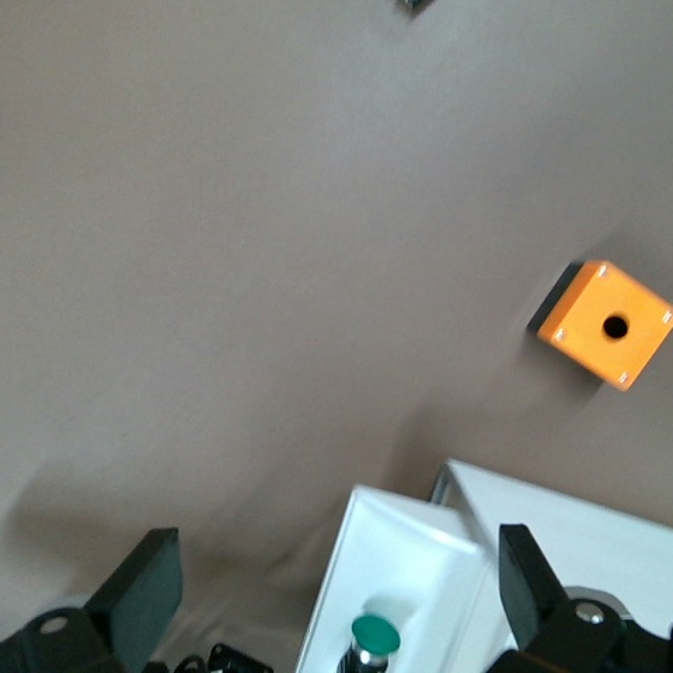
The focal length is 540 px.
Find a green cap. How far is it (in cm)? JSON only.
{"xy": [376, 634], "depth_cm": 40.3}
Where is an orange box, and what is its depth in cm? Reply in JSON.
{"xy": [606, 321], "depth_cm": 42.8}
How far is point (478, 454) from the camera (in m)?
0.499
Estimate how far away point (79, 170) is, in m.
0.445
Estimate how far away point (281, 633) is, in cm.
51.9
